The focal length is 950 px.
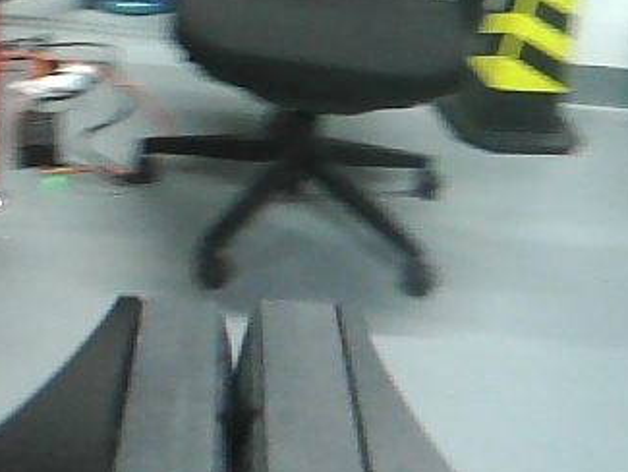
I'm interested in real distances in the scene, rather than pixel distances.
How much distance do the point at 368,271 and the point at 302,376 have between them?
5.538 ft

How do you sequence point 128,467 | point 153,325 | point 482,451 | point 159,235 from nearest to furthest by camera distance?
point 128,467 → point 153,325 → point 482,451 → point 159,235

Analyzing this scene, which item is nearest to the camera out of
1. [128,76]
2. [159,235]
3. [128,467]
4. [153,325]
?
[128,467]

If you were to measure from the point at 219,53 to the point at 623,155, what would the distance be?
1.380 meters

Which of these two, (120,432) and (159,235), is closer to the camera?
(120,432)

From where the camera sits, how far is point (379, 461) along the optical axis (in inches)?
3.63

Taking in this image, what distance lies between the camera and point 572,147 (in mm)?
2464

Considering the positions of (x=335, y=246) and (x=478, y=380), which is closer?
(x=478, y=380)

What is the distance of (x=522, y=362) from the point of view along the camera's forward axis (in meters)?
1.628

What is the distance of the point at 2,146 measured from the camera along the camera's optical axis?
194.2 cm

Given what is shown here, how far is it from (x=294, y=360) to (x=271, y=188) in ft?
5.461

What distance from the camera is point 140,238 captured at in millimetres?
1735

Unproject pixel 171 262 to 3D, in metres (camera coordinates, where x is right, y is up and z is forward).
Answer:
(-0.252, -0.047, 1.688)

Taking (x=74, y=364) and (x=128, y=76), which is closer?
(x=74, y=364)

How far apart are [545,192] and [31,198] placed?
1.140 metres

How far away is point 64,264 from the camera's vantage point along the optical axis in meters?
1.619

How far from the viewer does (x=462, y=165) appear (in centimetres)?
228.6

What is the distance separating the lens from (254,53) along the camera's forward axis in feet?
4.748

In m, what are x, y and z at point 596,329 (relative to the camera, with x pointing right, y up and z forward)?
(0.487, -0.160, 1.764)

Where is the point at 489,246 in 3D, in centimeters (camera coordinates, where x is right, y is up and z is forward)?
(34.5, -1.9, 196.2)

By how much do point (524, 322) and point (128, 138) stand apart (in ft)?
2.994

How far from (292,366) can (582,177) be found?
2.327 metres

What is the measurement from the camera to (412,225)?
1.987 metres
